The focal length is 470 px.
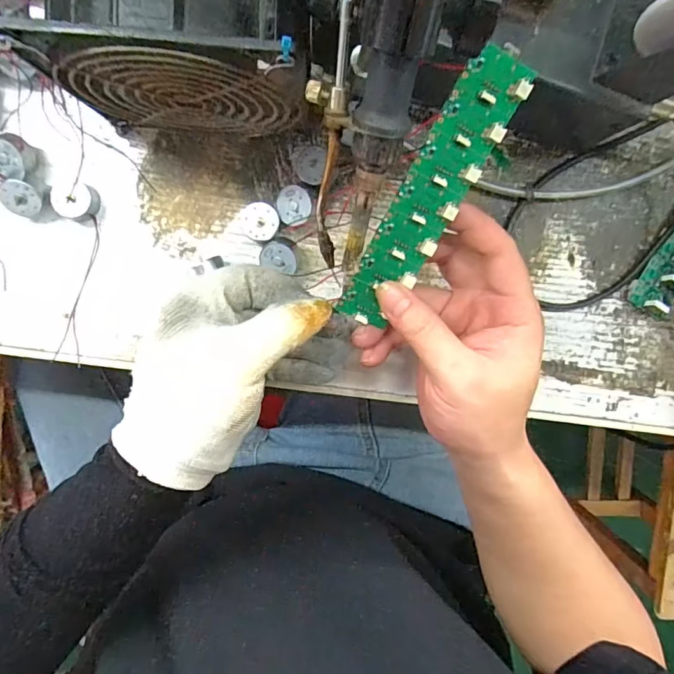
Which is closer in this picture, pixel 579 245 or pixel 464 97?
pixel 464 97

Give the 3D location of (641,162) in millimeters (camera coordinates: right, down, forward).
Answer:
(203, -116, 314)

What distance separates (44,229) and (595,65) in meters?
0.325

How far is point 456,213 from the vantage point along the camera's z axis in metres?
0.230

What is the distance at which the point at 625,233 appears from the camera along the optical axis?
31.9cm

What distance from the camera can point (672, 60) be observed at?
0.731ft

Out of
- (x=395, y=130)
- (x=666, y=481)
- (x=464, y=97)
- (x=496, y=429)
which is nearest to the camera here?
(x=395, y=130)

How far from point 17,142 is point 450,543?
45.0cm

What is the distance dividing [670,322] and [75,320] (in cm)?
39.9

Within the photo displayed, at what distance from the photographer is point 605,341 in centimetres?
32.7

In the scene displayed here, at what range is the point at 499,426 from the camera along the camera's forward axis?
0.242 meters

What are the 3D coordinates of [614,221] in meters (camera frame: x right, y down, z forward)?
(0.187, -0.078, 0.318)

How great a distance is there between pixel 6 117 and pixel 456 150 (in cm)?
27.1

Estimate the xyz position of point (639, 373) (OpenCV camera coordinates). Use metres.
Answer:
(0.211, 0.026, 0.329)

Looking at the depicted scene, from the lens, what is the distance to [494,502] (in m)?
0.275

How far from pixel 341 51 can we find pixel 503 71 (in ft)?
0.259

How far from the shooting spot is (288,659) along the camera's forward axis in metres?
0.261

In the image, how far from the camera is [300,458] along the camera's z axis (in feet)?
1.442

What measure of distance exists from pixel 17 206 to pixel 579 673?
0.456 m

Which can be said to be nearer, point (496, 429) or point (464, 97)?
point (464, 97)

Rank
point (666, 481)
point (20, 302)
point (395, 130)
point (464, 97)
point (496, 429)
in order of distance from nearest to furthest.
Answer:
point (395, 130)
point (464, 97)
point (496, 429)
point (20, 302)
point (666, 481)

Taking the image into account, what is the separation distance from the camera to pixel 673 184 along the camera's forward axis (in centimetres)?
31.6

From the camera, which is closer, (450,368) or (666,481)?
(450,368)
